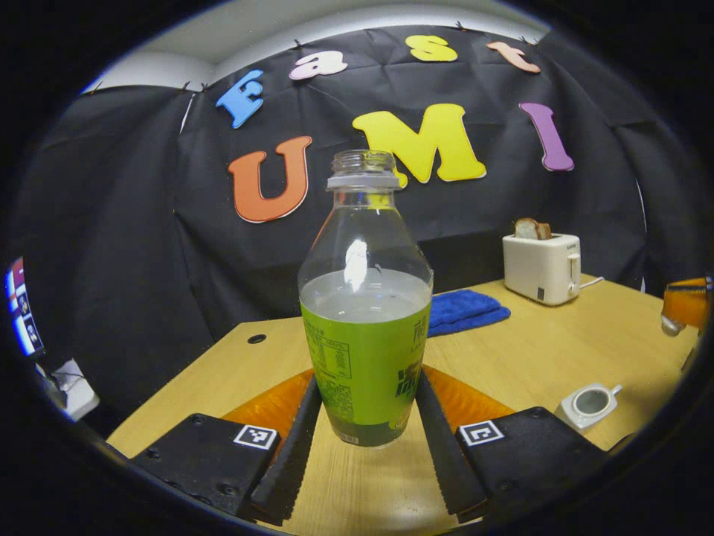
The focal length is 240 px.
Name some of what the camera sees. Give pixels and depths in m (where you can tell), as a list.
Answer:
- water bottle (364, 297)
- light wooden tabletop (543, 351): 0.271 m
- lidless white ceramic teapot (587, 402)

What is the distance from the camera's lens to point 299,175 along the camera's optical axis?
0.631 metres

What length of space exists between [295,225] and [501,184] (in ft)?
2.044

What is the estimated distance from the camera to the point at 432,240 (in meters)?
0.621

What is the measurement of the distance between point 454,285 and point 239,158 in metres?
0.822

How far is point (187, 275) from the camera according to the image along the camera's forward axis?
70.1 cm

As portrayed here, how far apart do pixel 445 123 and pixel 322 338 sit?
74.2cm

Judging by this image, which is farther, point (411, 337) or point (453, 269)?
point (453, 269)

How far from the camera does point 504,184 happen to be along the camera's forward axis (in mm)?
564

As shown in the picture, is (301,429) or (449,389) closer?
(301,429)

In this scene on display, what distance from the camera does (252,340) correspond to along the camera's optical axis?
543mm

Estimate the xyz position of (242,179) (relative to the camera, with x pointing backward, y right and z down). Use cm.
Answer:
(-64.9, -36.9, -32.3)

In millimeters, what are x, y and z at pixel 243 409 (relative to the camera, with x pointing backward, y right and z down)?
(-87, -57, 78)

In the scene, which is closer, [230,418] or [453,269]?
[230,418]

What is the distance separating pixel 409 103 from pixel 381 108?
0.092 m

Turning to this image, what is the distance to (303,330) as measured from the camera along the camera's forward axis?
0.571 metres

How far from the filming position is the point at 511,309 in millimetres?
439

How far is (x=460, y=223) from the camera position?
606mm
